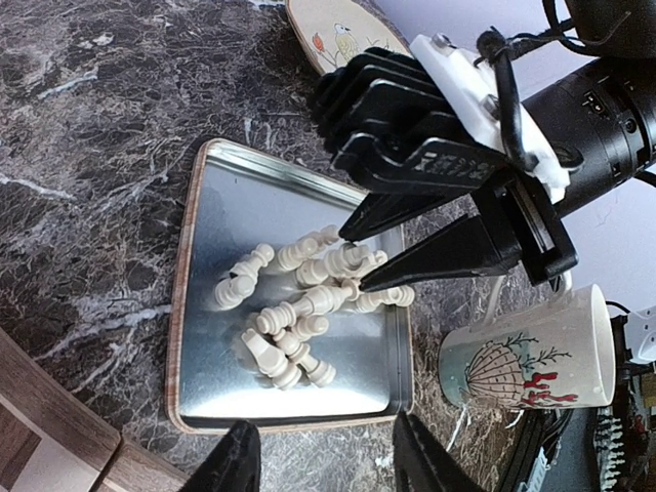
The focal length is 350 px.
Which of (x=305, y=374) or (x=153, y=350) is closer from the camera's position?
(x=153, y=350)

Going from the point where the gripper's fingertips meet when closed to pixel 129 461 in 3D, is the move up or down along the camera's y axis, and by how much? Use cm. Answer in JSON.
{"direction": "down", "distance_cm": 3.6}

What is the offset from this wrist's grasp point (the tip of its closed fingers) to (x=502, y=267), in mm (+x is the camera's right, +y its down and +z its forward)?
(72, -46, 37)

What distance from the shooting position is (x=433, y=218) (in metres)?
0.341

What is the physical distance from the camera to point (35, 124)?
0.147 m

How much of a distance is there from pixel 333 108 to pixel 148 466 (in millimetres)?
152

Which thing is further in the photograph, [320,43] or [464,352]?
[320,43]

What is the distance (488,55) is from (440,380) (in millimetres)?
267

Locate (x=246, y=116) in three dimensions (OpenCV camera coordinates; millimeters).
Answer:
(-53, -95, 241)

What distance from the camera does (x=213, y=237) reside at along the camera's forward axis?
0.650 ft

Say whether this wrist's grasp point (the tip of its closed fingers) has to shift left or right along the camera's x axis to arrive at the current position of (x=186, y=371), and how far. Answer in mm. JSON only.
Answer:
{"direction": "left", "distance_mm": 71}

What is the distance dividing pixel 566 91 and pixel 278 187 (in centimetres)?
18.2

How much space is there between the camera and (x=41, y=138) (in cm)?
14.9

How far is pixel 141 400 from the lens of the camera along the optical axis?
0.482 feet

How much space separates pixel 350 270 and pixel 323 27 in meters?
0.272

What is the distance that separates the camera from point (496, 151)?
0.266 feet

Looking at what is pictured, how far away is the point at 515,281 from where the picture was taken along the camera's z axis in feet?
1.398

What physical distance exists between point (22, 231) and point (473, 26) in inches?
24.89

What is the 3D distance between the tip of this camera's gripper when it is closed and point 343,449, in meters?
0.136

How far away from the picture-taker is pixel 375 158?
7.5 cm

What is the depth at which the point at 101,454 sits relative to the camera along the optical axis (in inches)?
4.23

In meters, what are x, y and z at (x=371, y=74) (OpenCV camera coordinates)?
(0.011, -0.037, 0.069)

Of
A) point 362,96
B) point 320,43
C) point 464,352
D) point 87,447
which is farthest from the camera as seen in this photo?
point 320,43

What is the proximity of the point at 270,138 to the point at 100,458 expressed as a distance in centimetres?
22.4

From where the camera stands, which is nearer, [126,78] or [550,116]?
[550,116]

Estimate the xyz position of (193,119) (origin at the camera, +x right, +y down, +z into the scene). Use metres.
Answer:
(-0.084, -0.085, 0.214)

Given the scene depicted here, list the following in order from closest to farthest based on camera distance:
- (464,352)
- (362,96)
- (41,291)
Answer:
(362,96)
(41,291)
(464,352)
